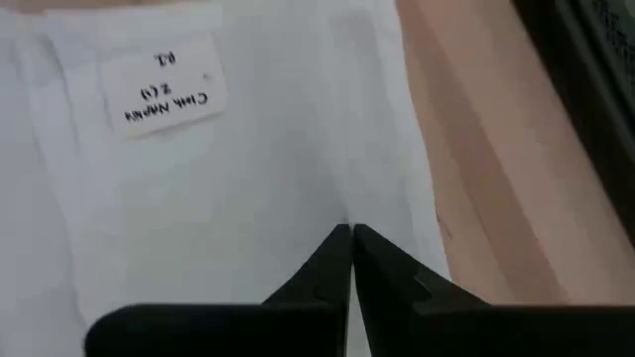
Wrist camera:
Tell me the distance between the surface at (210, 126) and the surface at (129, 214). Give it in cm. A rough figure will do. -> Roughly 5 cm
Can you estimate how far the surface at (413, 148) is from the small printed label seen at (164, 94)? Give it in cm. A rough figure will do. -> Roughly 12 cm
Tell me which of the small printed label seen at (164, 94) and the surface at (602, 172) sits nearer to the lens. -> The small printed label seen at (164, 94)
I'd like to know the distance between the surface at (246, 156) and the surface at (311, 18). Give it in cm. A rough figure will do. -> Roughly 8 cm
